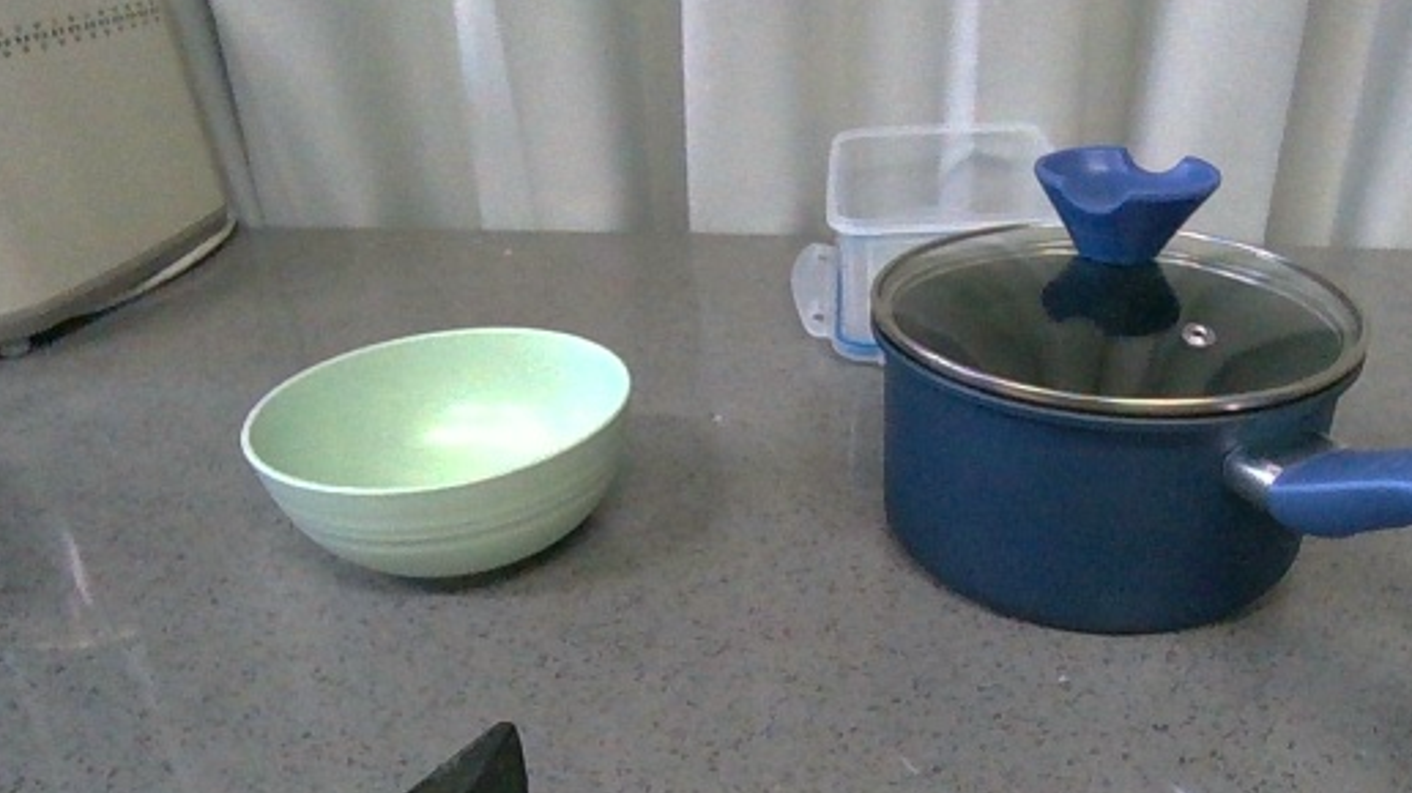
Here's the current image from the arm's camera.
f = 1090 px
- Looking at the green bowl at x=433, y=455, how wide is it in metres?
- 0.123 m
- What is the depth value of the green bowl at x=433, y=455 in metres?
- 0.441 m
